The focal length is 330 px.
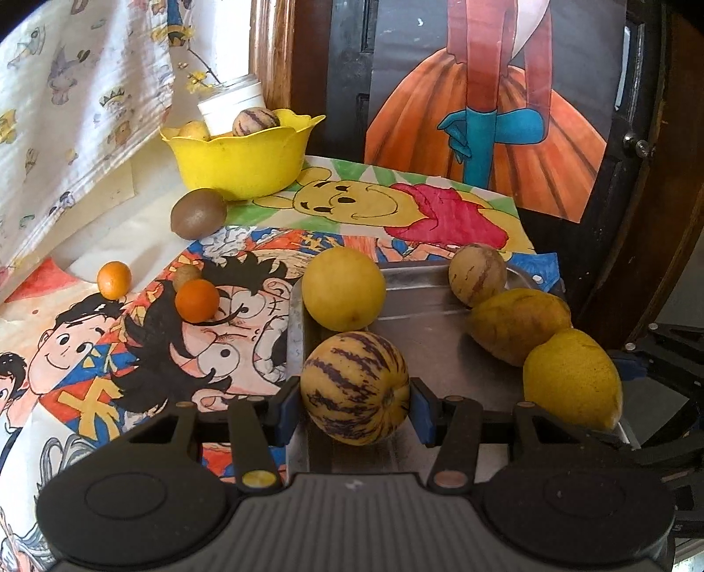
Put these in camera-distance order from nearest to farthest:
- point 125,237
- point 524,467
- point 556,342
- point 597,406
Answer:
1. point 524,467
2. point 597,406
3. point 556,342
4. point 125,237

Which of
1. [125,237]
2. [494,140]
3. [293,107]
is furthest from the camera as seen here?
[494,140]

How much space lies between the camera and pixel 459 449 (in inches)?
2.79

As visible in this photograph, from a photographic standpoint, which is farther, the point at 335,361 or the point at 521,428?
the point at 335,361

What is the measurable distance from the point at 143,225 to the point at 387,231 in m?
0.297

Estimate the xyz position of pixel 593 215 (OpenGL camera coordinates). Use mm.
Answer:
(643, 239, -678)

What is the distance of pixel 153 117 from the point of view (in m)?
0.310

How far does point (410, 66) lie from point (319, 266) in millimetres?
612

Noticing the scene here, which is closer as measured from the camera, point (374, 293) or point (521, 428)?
point (521, 428)

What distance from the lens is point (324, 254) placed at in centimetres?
21.2

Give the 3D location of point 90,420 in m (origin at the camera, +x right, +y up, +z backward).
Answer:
(-0.160, -0.070, -0.139)

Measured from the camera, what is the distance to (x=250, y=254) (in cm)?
29.5

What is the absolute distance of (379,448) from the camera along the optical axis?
0.158 m

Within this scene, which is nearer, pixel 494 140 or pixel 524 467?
pixel 524 467

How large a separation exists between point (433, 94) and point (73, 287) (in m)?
0.721

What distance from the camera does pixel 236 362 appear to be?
0.645 ft

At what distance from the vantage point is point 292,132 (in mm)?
326

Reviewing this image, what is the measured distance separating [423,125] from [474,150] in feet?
0.432

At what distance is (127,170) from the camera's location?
0.322m

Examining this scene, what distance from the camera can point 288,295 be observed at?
9.92 inches

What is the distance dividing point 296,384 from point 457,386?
0.354 feet

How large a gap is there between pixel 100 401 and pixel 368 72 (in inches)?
28.82

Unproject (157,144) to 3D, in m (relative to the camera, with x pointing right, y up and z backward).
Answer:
(-0.277, 0.225, -0.357)
